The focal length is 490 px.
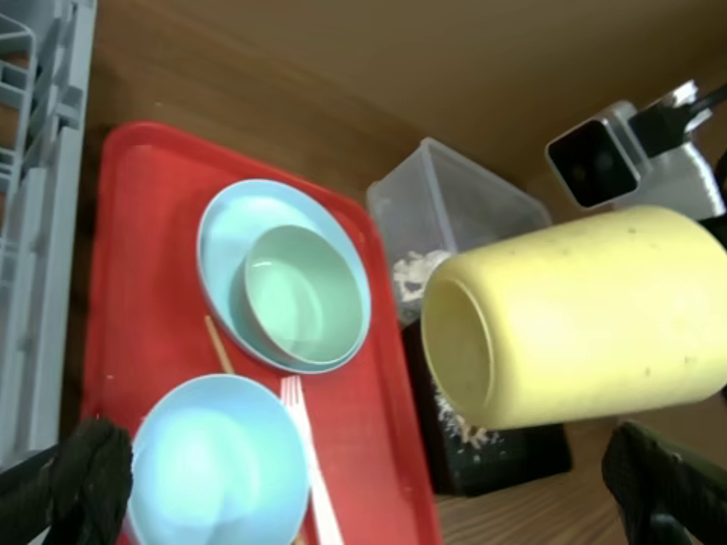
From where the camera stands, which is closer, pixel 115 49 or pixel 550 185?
pixel 115 49

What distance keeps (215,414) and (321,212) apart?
231mm

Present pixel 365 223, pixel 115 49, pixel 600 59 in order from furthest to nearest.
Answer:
pixel 600 59
pixel 365 223
pixel 115 49

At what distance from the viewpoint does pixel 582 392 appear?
0.144 meters

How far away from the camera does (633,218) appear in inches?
6.50

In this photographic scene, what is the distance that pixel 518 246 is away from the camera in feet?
0.535

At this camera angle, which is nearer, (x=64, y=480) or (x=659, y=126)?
(x=64, y=480)

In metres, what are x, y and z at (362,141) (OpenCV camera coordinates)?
(-0.001, -0.174, 0.656)

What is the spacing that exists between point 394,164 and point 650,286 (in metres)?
0.568

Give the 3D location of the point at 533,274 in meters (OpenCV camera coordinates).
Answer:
(0.052, 0.001, 0.149)

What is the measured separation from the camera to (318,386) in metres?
0.429

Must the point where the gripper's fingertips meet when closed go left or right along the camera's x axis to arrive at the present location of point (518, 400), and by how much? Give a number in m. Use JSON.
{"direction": "right", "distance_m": 0.045}

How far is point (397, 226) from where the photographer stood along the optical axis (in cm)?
56.6

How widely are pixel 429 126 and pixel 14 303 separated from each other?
668 millimetres

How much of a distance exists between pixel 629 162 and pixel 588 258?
0.114m

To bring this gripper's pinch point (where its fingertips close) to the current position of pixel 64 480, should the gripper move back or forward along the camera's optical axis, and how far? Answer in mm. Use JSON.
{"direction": "back", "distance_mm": 19}

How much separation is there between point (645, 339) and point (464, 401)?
59 mm

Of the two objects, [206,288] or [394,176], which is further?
[394,176]

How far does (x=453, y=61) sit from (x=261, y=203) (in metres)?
0.385

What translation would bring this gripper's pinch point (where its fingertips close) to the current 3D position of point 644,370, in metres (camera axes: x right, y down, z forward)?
(0.084, -0.004, 0.051)

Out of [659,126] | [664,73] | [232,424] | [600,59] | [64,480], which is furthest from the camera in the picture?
[664,73]

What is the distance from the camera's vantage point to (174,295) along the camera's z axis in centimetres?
36.9

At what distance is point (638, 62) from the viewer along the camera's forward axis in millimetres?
764

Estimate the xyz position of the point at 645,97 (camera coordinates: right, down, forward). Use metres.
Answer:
(0.498, -0.308, 0.853)

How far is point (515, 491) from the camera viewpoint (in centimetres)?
57.7

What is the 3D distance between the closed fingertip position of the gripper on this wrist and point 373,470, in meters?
0.365

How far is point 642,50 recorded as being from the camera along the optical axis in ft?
2.425
